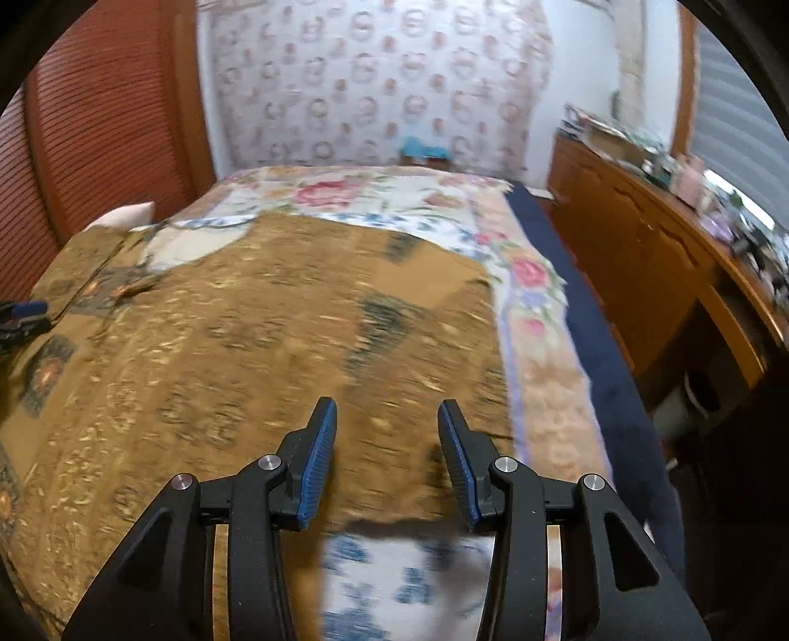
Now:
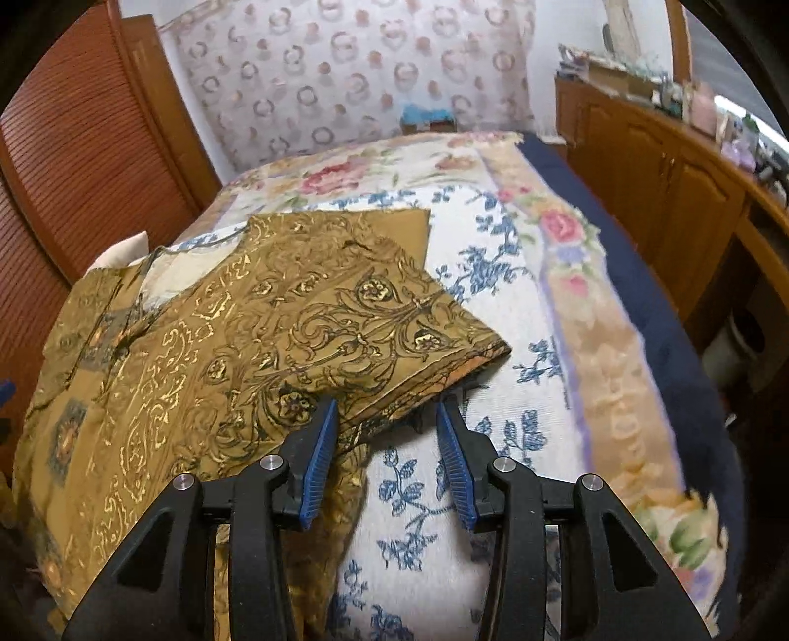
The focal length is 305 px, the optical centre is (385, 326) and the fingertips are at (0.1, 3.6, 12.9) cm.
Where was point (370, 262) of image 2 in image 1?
[364, 268]
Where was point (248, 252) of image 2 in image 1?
[256, 240]
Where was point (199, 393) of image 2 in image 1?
[200, 343]
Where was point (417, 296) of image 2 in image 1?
[398, 310]
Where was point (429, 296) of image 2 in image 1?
[407, 312]
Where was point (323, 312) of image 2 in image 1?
[322, 297]
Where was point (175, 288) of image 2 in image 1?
[183, 257]
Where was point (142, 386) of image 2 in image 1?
[140, 333]
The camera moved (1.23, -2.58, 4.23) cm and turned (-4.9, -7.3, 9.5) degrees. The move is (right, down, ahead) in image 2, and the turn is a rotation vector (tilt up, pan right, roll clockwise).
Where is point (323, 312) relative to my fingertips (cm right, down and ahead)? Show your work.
In image 1: (322, 297)
Lens distortion: small
Corrected for the turn = (322, 297) rotated by (4.9, 7.3, -9.5) degrees = (355, 279)
Disparity in y = 279 − 312 = -33 px
Pixels from centre = 279 − 326 = -47 px
Depth = (focal length × move down − pixels from centre × move ahead) ÷ disparity = (305 × (-2.58) − (-47) × 4.23) ÷ (-33) = (-786.9 − (-198.81)) ÷ (-33) = -588.09 ÷ (-33) = 17.8 cm
Right of the camera = (x − centre x) × depth ÷ focal length = (323 − 385) × 17.8 ÷ 305 = -3.6 cm
Down from the camera = (y − centre y) × depth ÷ focal length = (312 − 326) × 17.8 ÷ 305 = -0.8 cm
From the fingertips = (right, down, depth) − fingertips = (-3.6, -0.8, 17.8) − (0.1, 3.6, 12.9) = (-3.7, -4.4, 4.9) cm
Between the fingers? no
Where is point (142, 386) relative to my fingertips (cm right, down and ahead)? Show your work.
In image 1: (140, 333)
Lens distortion: too large to triangulate
Depth ≈ 16.9 cm
Right of the camera ≈ -17.9 cm
Down from the camera ≈ 4.5 cm
From the fingertips = (right, down, depth) − fingertips = (-17.9, 4.5, 16.9) − (0.1, 3.6, 12.9) = (-18.0, 0.9, 4.0) cm
Between the fingers? no
